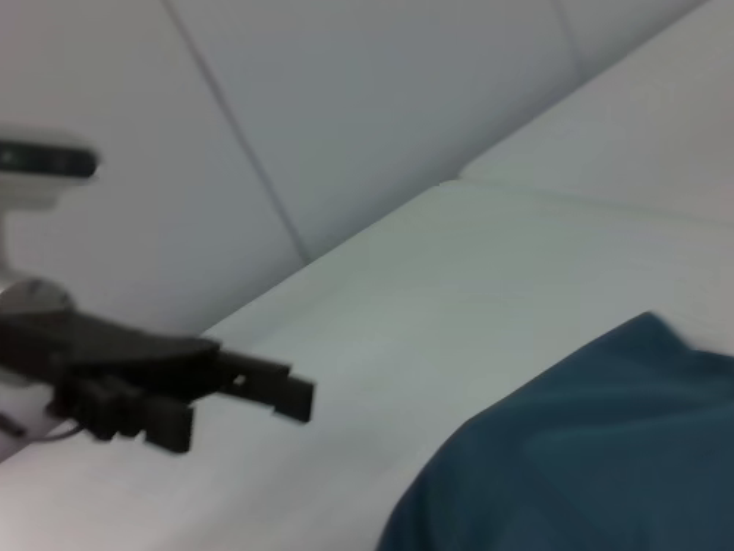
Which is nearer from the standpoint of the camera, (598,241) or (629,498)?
(629,498)

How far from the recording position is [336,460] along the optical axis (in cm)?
57.8

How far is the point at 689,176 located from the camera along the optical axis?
2.274 ft

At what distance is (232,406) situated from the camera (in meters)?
0.710

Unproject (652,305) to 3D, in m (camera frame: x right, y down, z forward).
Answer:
(0.180, 0.019, 0.564)

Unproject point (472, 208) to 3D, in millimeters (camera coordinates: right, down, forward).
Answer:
(100, -63, 837)

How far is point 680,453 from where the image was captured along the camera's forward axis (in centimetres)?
43.8

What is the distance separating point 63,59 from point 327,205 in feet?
0.988

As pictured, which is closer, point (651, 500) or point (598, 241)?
point (651, 500)

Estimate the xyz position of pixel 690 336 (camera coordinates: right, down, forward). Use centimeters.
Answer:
(18.7, 3.5, 52.0)

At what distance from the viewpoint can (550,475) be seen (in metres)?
0.463

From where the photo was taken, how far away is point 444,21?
95.8cm

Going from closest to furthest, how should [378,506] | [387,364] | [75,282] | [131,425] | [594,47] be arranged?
1. [131,425]
2. [378,506]
3. [387,364]
4. [75,282]
5. [594,47]

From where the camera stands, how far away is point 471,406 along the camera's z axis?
1.842 feet

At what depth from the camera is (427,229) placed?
0.846 m

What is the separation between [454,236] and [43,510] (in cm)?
41.2

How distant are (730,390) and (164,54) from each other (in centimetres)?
60.8

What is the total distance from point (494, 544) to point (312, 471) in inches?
7.19

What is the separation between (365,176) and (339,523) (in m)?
0.510

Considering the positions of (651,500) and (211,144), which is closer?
(651,500)

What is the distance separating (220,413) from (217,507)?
0.125 metres

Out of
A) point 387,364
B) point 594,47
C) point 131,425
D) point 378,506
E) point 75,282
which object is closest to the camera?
point 131,425

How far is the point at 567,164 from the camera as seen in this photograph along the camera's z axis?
824 mm
